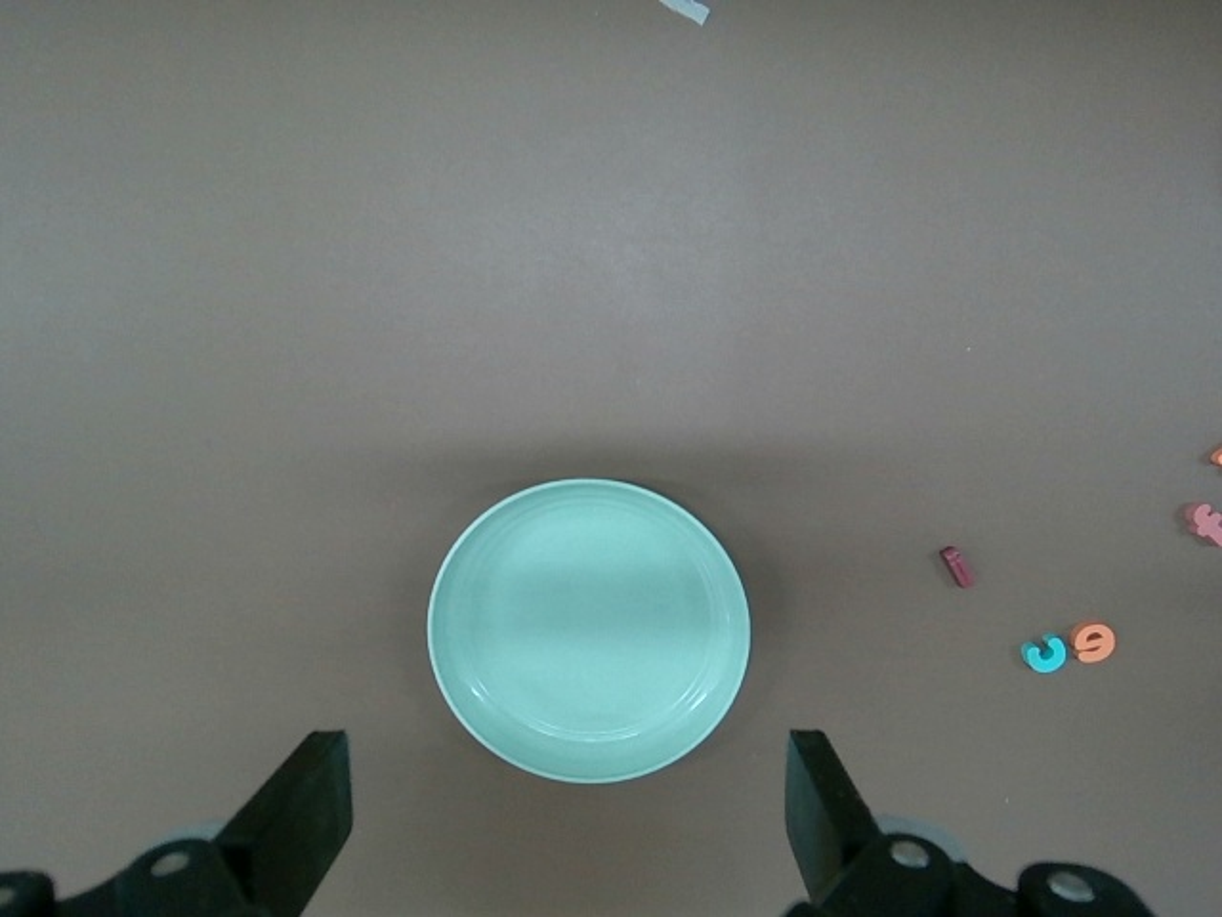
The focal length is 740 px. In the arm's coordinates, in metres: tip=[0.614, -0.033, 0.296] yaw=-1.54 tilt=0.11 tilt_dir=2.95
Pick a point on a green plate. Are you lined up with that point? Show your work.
Green plate: at (589, 631)
Spot straight below the gripper: (610, 480)
Gap right in the picture ≈ -0.017 m
Gap up in the picture ≈ -0.104 m
Picture right, in the arm's axes = (cos(yaw), sin(yaw)) = (cos(-1.54), sin(-1.54)) = (0.031, -1.000)
Picture up, in the arm's axes = (-sin(yaw), cos(yaw)) = (1.000, 0.031)
Move = gap right * picture right + gap up * picture up = -0.017 * (0.031, -1.000) + (-0.104) * (1.000, 0.031) = (-0.105, 0.014) m
Goal = tip + move = (0.614, -0.033) + (-0.105, 0.014) = (0.509, -0.019) m
Length of the move = sqrt((-0.105)^2 + 0.014^2) = 0.106 m
Lined up (within 0.02 m)? 0.106 >= 0.02, so no
